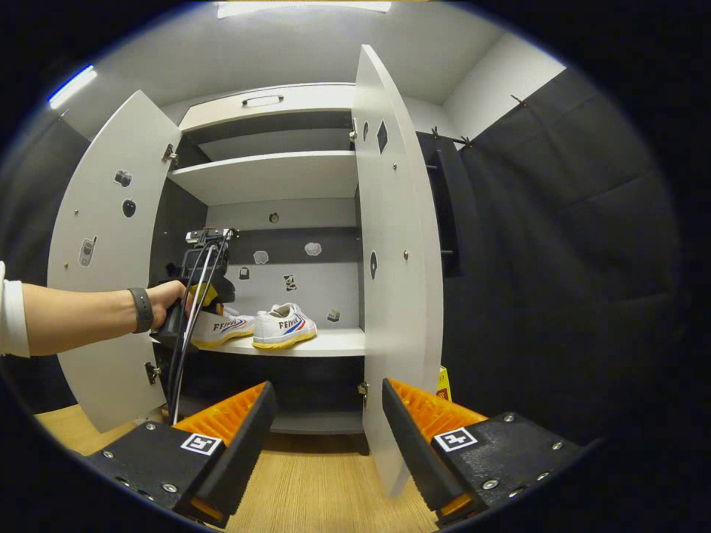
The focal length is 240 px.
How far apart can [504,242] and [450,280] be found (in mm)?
309

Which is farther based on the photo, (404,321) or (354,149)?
(354,149)

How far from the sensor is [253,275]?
0.678 meters

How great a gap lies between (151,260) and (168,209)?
0.164 metres

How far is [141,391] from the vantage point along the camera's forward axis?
0.267 metres

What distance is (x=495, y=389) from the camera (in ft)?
2.421

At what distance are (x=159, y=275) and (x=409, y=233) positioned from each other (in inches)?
22.28

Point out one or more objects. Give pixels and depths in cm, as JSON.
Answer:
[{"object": "shoe cabinet", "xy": [264, 178], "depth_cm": 56.1}]

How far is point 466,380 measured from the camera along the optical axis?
826 millimetres

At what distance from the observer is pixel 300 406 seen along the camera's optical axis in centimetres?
45.4

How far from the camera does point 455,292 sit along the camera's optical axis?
89.6 centimetres

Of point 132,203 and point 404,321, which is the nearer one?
point 404,321

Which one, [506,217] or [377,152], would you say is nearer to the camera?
[377,152]

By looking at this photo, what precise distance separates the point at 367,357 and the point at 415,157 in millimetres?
343

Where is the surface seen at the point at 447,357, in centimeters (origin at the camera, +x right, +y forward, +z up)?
(38.3, 84.3, -40.9)

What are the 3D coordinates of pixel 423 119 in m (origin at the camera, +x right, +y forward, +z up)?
(0.649, 1.664, 1.462)

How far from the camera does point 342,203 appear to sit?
74.1cm

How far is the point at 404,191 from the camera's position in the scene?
8.18 inches
